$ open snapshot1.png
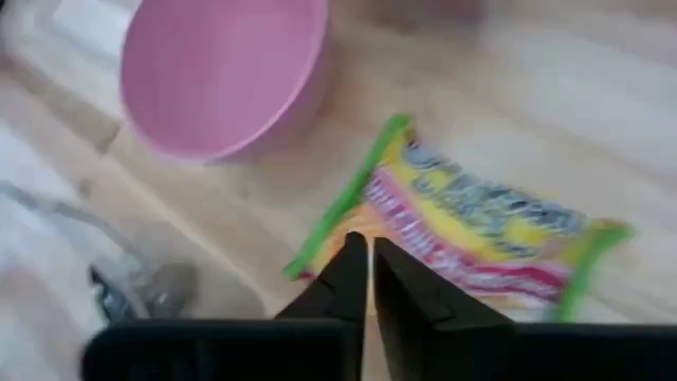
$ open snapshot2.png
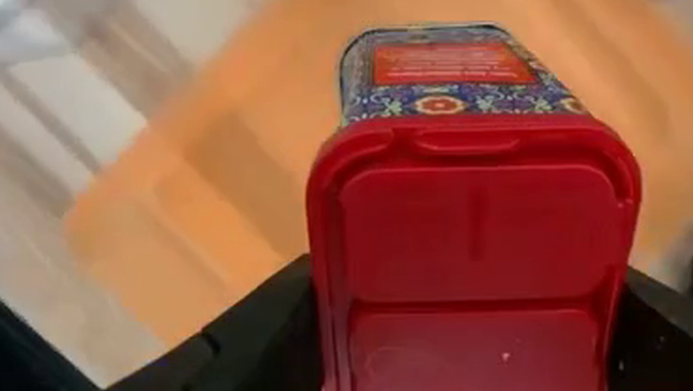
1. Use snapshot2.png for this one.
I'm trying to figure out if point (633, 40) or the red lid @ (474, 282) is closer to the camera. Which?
the red lid @ (474, 282)
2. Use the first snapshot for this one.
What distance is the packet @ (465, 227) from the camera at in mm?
about 176 millimeters
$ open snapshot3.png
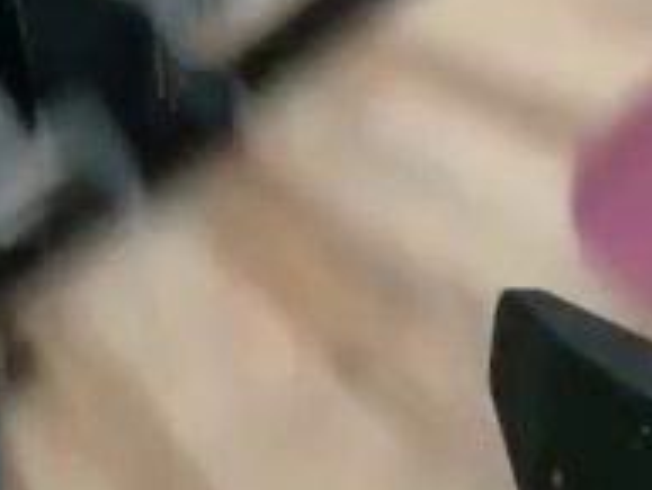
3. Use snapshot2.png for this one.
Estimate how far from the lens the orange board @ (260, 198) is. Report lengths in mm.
about 333 millimeters
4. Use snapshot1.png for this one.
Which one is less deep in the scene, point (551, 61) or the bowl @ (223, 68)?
point (551, 61)
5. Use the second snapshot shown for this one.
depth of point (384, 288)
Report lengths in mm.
about 86 millimeters
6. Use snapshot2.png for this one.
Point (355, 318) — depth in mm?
about 88 millimeters
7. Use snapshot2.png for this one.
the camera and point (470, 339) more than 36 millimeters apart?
yep
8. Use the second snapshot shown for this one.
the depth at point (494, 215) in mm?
about 81 millimeters
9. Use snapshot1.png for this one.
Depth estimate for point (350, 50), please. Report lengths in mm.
about 257 millimeters
